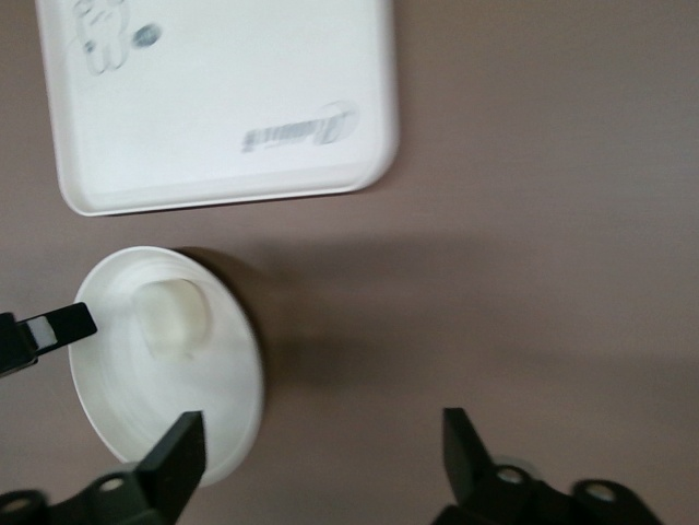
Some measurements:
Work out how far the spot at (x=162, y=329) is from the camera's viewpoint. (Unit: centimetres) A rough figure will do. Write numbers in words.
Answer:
thirty-two centimetres
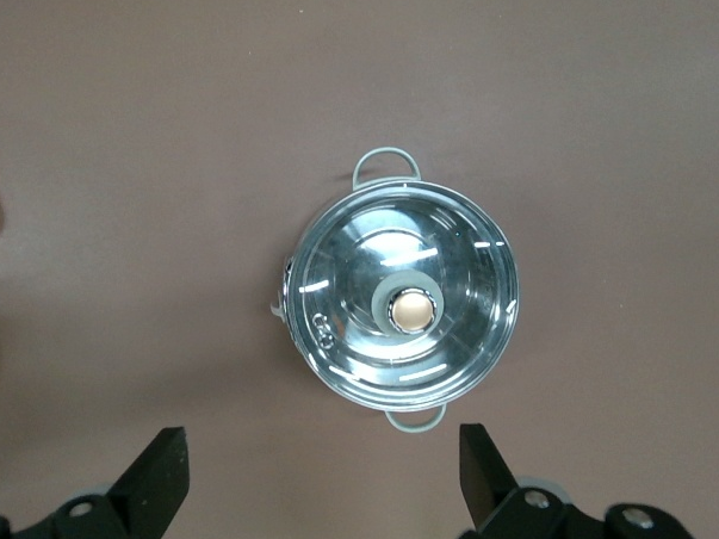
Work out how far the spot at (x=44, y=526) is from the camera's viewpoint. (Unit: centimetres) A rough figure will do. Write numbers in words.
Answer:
ten centimetres
